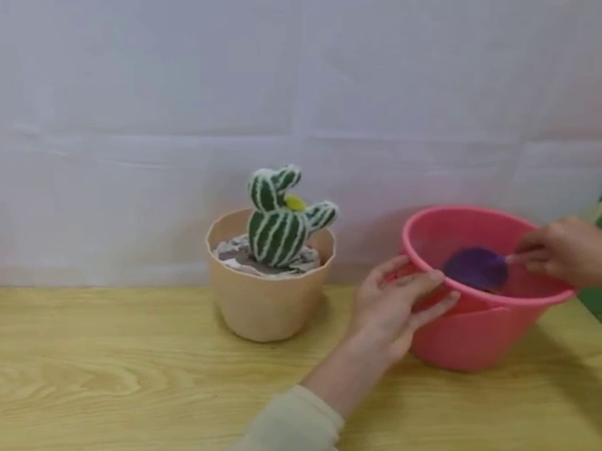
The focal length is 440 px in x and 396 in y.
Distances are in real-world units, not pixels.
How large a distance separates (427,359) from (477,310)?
147mm

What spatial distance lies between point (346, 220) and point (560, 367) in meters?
0.37

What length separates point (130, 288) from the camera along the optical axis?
0.68m

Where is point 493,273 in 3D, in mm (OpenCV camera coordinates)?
(277, 78, 664)

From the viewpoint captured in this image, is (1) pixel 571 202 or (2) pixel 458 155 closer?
(2) pixel 458 155

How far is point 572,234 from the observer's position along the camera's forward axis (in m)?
0.49

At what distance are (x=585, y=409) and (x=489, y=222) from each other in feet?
0.94

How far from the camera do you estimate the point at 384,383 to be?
579 millimetres

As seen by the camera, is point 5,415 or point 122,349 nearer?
point 5,415

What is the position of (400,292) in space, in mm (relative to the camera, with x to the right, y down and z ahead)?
(106, 79, 479)

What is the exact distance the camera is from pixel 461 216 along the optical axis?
633mm

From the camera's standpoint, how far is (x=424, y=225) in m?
0.65

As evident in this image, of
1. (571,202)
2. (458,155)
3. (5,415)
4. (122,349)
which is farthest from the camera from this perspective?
(571,202)

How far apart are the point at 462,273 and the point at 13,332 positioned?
2.164 ft

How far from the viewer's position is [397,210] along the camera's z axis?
676 mm

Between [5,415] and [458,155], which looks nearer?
[5,415]

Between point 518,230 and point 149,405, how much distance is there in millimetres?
535

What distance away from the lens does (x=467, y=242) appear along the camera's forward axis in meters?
0.66

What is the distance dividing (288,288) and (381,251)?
0.23 m

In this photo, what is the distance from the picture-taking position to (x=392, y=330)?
0.45 metres

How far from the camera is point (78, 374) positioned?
522 mm

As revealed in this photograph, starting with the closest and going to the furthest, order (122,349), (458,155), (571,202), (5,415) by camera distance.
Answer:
(5,415), (122,349), (458,155), (571,202)

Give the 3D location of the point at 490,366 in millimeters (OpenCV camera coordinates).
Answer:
(261, 215, 624)
